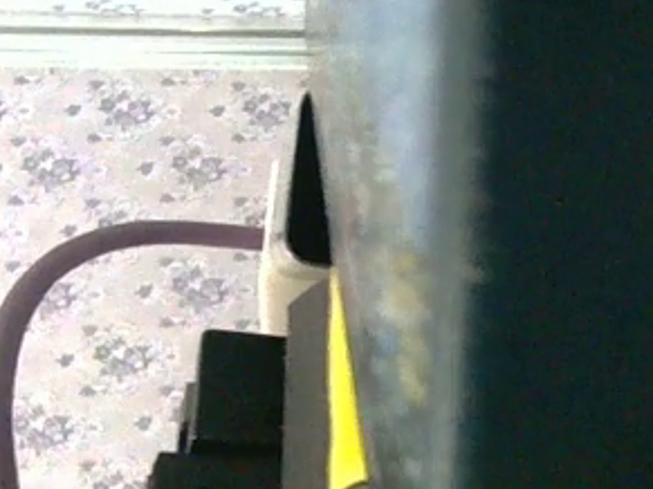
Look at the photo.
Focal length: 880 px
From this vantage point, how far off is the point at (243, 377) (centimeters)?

17.5 cm

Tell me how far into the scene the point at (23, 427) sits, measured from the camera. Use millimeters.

786 mm

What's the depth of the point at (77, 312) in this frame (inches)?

32.0 in

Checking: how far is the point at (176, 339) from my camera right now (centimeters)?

81.0 cm

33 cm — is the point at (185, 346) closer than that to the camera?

no

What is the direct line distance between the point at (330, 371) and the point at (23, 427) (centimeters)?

71.5 cm

